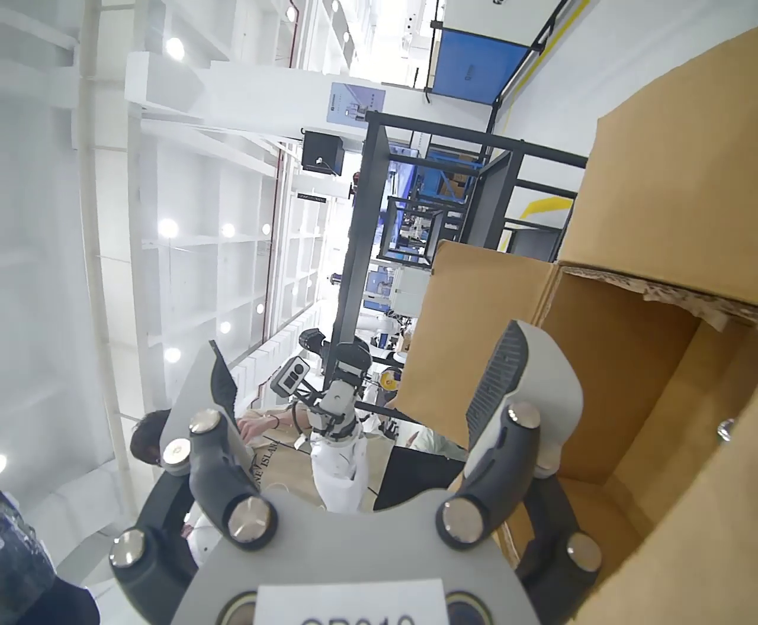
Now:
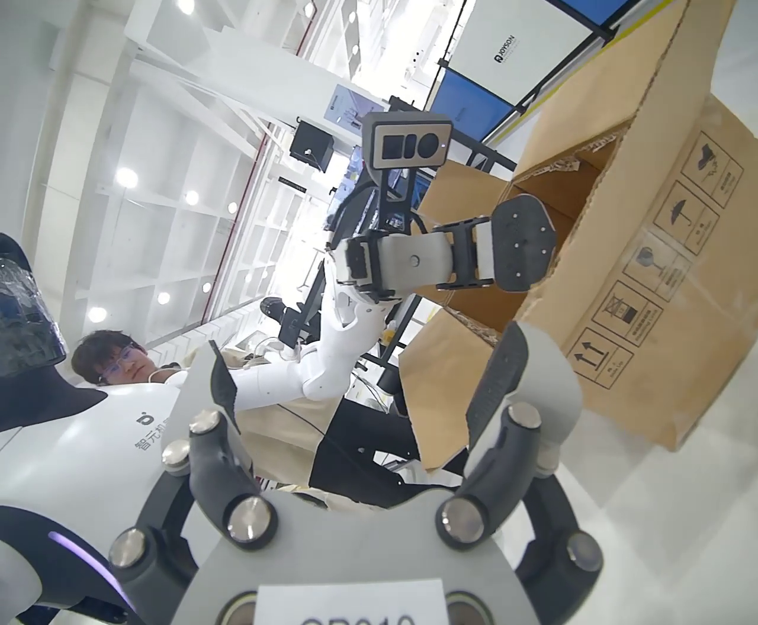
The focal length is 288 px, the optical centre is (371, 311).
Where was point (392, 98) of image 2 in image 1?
[370, 111]
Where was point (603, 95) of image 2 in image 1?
out of view
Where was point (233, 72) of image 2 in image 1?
[233, 101]
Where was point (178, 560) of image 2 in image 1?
on the gripper
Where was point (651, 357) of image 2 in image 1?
out of view
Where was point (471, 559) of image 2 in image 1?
on the gripper
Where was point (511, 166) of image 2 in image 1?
[549, 155]
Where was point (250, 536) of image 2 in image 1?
on the gripper
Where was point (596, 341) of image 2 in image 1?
out of view
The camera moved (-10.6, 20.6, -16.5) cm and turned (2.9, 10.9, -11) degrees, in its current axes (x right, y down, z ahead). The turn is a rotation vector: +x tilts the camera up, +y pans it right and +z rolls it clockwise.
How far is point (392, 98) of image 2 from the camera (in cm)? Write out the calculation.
Match in image 1: (370, 111)
Lens distortion: too large to triangulate
Depth ≈ 83.8 cm
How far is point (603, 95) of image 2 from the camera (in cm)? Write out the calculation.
Match in image 1: out of view, so can't triangulate
Depth ≈ 27.4 cm
